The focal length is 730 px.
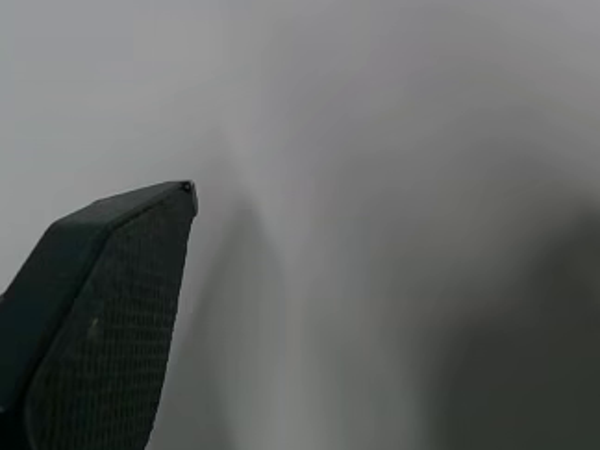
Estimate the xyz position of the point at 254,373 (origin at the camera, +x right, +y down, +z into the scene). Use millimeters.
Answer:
(-6, 21, 109)

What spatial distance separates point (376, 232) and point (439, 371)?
0.077 ft

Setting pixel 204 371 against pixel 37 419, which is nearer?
pixel 37 419

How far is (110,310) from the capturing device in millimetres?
75

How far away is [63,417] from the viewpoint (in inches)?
2.64

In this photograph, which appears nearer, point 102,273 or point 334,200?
point 102,273

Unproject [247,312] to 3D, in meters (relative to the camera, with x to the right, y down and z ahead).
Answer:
(-0.008, 0.013, 0.113)

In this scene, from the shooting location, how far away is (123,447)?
7.9 centimetres

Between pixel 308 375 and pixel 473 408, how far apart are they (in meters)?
0.023

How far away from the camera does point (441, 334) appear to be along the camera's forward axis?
0.345 ft

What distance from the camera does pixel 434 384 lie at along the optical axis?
0.103 m

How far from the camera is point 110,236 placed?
0.073 m

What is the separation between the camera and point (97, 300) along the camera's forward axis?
0.072m

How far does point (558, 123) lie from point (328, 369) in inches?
2.10

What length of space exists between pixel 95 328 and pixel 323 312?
45 millimetres

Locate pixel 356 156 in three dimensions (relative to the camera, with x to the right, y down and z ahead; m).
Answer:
(0.009, -0.011, 0.120)

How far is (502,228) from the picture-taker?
0.110m

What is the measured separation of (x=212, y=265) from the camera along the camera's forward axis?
118mm

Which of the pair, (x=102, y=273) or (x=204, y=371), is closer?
(x=102, y=273)

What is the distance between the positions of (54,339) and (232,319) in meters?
0.049
